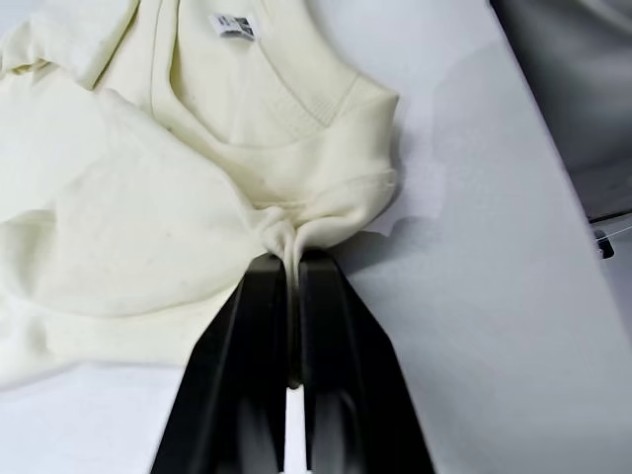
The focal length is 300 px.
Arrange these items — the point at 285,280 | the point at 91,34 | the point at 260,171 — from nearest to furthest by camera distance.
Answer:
1. the point at 285,280
2. the point at 260,171
3. the point at 91,34

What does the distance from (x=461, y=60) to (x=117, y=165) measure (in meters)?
0.157

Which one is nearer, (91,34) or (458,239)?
(458,239)

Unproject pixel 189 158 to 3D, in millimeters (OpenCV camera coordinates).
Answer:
(-51, -37, 122)

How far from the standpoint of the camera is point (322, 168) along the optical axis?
3.85 inches

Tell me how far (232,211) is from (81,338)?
109 millimetres

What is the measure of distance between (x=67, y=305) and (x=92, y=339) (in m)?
0.024

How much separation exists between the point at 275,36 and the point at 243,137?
1.66 inches

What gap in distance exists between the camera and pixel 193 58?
140mm

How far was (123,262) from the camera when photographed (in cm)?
13.5

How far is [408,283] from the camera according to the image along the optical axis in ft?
0.311

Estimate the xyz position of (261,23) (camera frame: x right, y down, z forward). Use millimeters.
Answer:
(-21, -93, 124)

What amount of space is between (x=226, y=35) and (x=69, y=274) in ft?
0.446

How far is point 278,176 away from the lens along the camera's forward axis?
4.14 inches

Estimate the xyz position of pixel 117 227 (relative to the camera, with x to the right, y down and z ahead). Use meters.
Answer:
(-0.092, -0.010, 0.140)

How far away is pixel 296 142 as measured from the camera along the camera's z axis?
10.5cm

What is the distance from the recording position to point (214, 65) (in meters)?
0.132

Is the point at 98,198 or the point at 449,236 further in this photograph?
the point at 98,198

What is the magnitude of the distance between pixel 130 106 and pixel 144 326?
0.110 metres

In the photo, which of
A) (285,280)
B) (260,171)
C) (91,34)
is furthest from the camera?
(91,34)

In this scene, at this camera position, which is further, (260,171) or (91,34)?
(91,34)

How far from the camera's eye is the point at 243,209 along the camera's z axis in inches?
3.97

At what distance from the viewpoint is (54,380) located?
0.501ft
